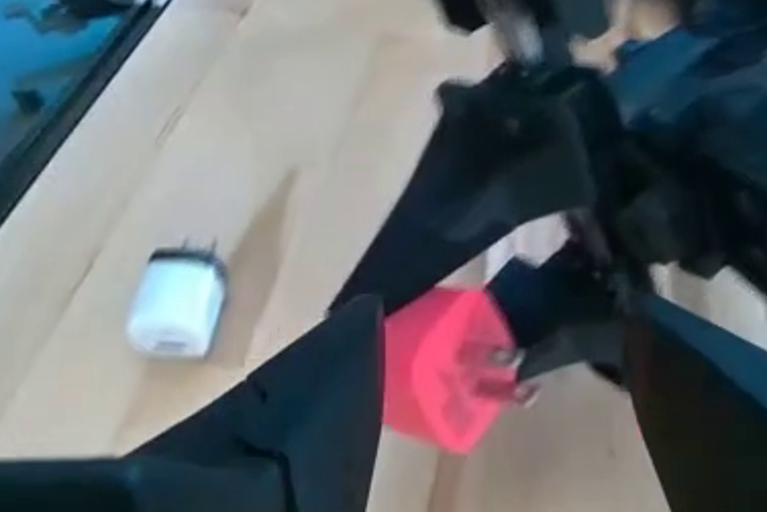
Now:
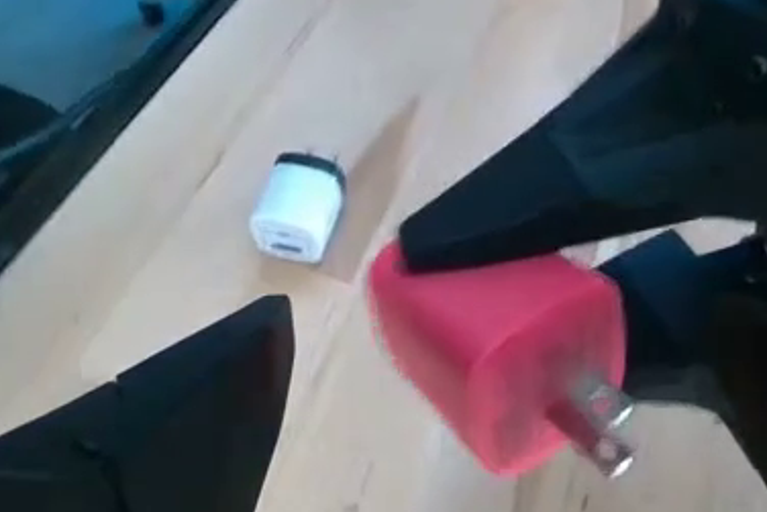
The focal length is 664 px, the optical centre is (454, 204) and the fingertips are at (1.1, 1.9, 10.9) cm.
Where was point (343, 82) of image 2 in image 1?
[216, 167]
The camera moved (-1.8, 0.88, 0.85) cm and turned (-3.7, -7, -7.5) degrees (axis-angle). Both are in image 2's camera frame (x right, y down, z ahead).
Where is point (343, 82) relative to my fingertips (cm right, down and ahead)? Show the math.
Same point in image 1: (216, 167)
Lens distortion: small
Corrected for the turn = (216, 167) rotated by (3.7, 7, 7.5) degrees = (312, 101)
Disparity in x = 312 - 343 = -31 px
Pixels from centre = 312 - 454 = -142 px
Depth = (focal length * move right - pixels from centre * move ahead) / disparity = (664 * (-1.8) - (-142) * 0.85) / (-31) = (-1195.2 - (-120.7)) / (-31) = -1074.5 / (-31) = 34.7 cm
Right of the camera = (x - centre x) * depth / focal length = (343 - 454) * 34.7 / 664 = -5.8 cm
Down from the camera = (y - centre y) * depth / focal length = (82 - 204) * 34.7 / 664 = -6.4 cm
Offset = (right, down, depth) - fingertips = (-5.8, -6.4, 34.7) - (1.1, 1.9, 10.9) = (-6.9, -8.3, 23.8) cm
Would the fingertips close on that exact spot? no
